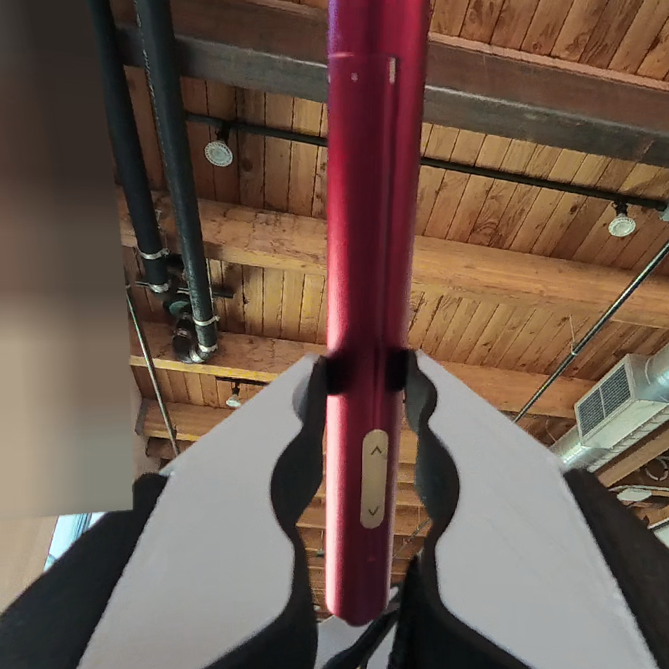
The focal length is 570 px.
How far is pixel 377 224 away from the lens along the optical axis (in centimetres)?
12.4

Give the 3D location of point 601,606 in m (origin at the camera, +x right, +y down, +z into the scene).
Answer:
(0.034, 0.034, 0.065)

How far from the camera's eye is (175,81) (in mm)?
2232

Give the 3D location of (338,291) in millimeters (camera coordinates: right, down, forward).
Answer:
(2, -9, 131)

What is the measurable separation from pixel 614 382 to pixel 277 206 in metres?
2.343

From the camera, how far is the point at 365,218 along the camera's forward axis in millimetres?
124

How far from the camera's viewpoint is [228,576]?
0.239 feet

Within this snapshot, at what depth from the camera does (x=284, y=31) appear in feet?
7.551

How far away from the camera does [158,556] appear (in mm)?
77

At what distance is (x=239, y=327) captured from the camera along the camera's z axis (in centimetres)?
418.3

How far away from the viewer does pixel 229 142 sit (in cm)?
296.8

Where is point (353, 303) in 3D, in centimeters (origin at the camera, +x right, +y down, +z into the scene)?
(0.5, -0.6, 13.0)

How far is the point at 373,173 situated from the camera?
12.0 centimetres
